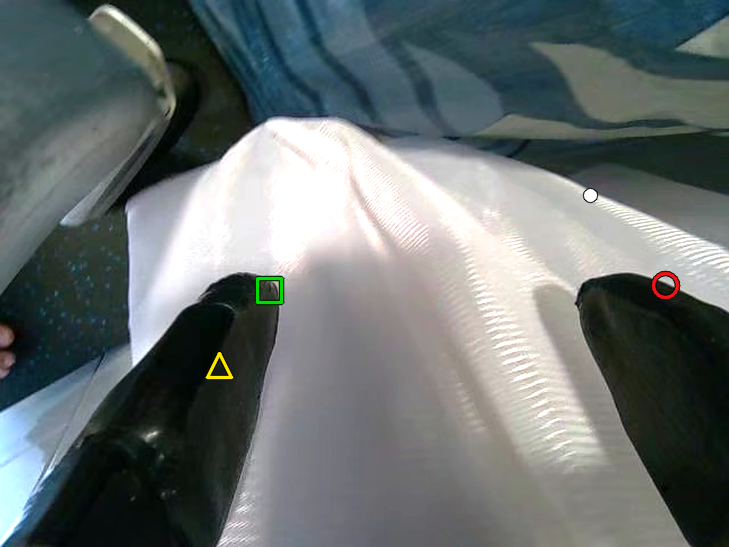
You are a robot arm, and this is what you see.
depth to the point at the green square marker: 10 cm
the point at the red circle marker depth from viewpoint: 8 cm
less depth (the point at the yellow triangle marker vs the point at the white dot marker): the point at the yellow triangle marker
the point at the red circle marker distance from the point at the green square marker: 8 cm
